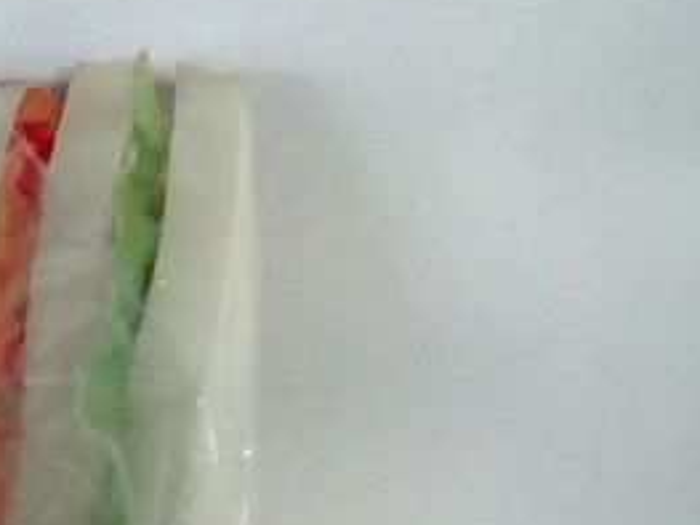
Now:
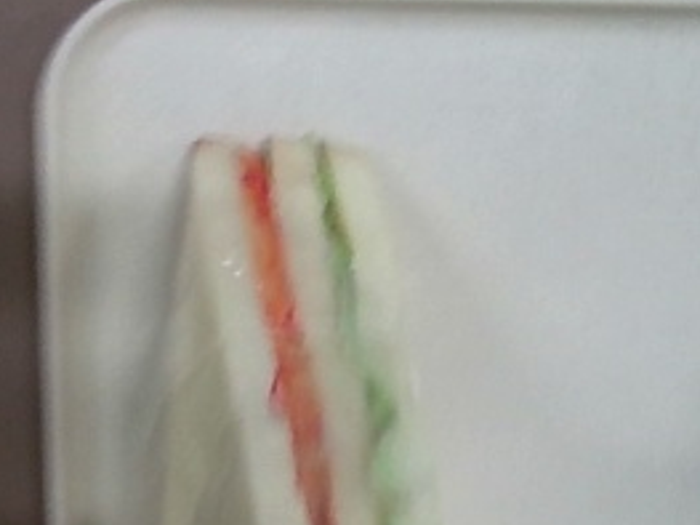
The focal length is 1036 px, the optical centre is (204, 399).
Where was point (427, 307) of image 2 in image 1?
[334, 274]
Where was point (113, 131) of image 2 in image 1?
out of view
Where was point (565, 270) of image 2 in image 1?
[534, 211]
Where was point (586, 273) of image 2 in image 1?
[565, 214]
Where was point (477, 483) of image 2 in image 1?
[415, 517]
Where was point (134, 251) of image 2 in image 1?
out of view
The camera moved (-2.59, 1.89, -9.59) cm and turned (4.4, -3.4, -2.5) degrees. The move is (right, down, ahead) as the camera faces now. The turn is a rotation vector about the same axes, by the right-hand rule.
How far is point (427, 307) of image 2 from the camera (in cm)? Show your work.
In image 1: (334, 274)
Lens distortion: small
Without the rotation = (334, 274) rotated by (-4.4, 3.4, 2.5) degrees = (400, 360)
Parallax in y = 360 − 307 = 53 px
Pixels from centre = 360 − 399 = -39 px
Depth = (focal length × move down − pixels from centre × move ahead) ÷ parallax = (1036 × 1.89 − (-39) × (-9.59)) ÷ 53 = (1958.04 − 374.01) ÷ 53 = 1584.03 ÷ 53 = 29.9 cm
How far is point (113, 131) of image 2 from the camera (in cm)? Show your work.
In image 1: out of view, so can't triangulate
Depth by eye ≈ 28.5 cm
